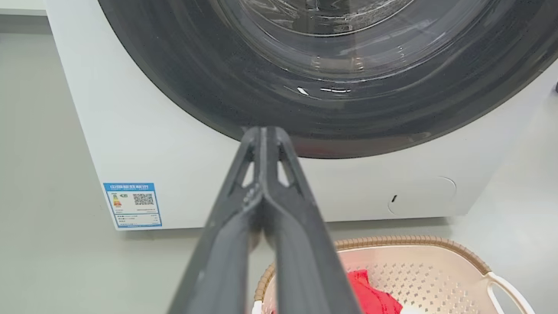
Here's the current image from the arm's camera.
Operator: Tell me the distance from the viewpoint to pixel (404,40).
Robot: Estimated at 41.8 centimetres.
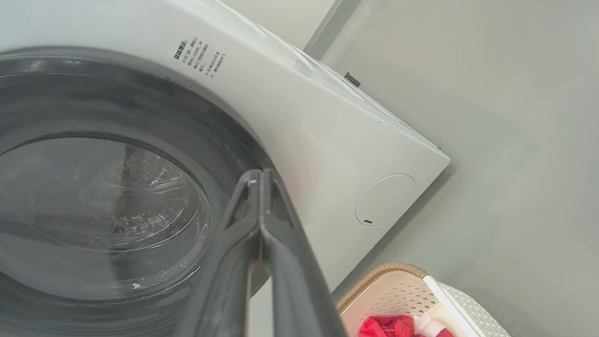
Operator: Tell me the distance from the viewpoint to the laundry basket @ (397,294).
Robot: Estimated at 48.9 centimetres.
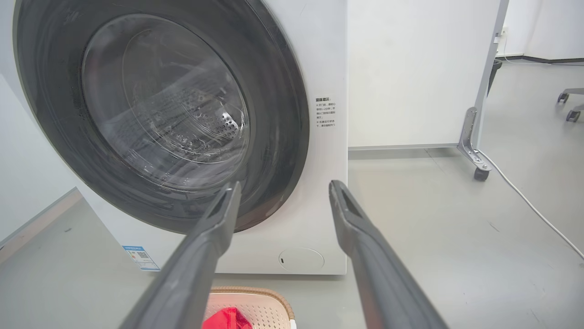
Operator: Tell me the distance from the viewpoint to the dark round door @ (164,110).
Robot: Estimated at 42.9 centimetres.
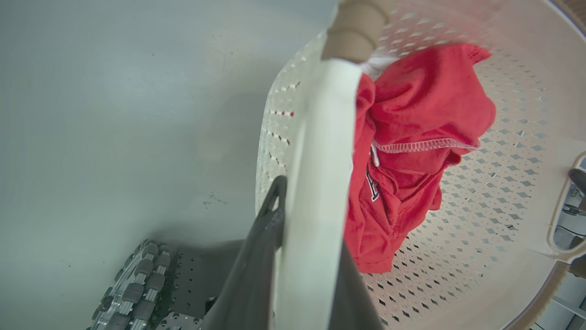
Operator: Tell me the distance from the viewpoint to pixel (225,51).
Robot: Estimated at 29.4 centimetres.
